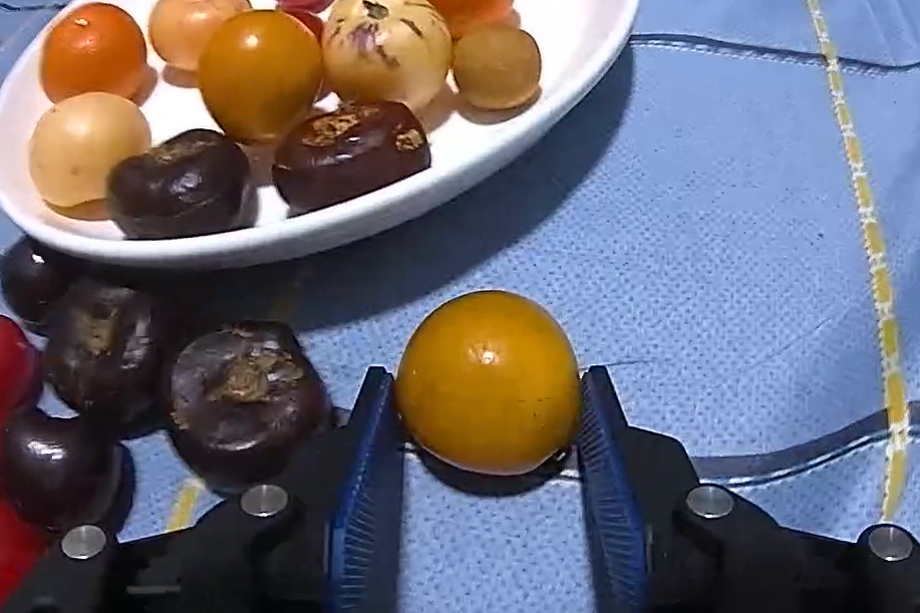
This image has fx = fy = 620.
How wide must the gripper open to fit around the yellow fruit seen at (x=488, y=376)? 3.5 centimeters
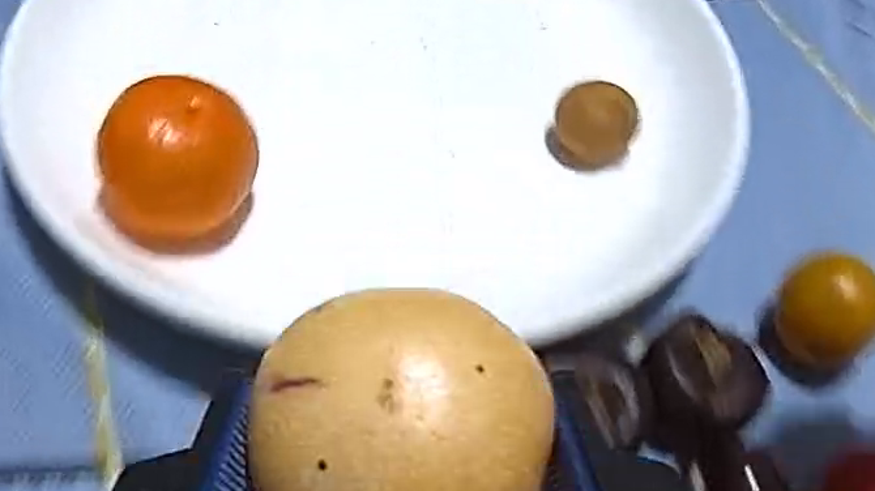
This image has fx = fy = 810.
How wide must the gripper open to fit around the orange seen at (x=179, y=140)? 4.5 centimeters
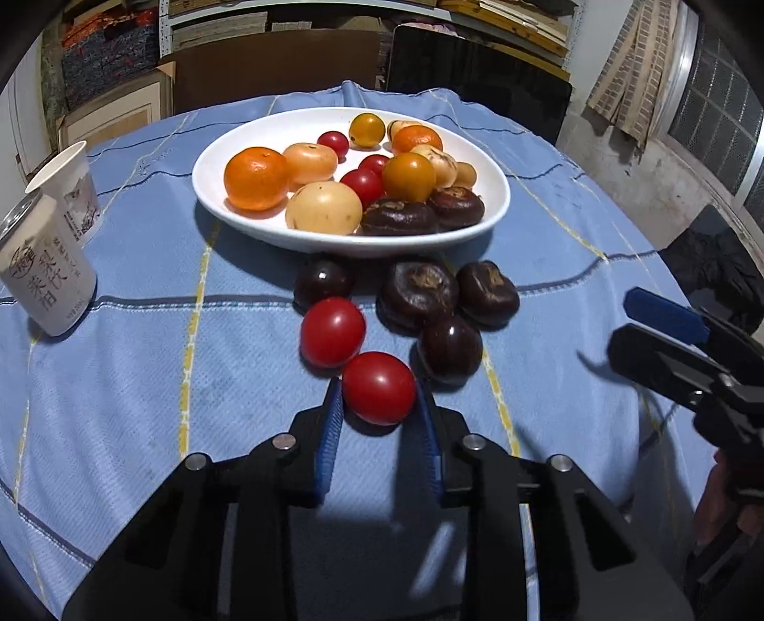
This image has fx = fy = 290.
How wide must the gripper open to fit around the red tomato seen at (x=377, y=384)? 2.9 centimeters
